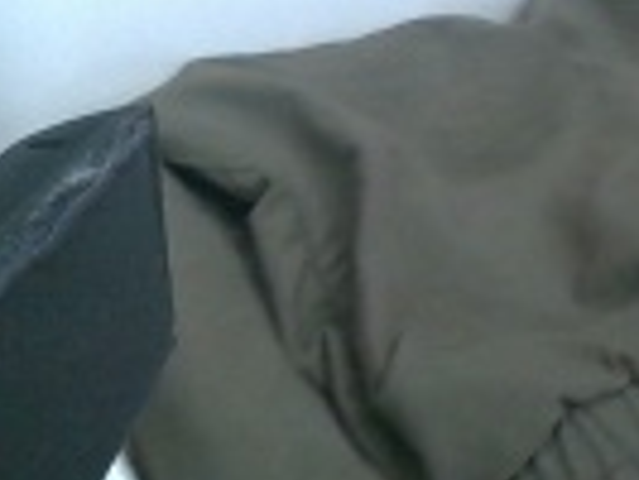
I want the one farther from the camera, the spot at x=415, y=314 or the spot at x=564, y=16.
The spot at x=564, y=16
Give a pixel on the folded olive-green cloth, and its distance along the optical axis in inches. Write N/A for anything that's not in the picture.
x=588, y=213, 10.1 inches
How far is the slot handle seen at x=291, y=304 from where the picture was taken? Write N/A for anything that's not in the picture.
N/A
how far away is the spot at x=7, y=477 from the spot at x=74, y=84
7.2 inches
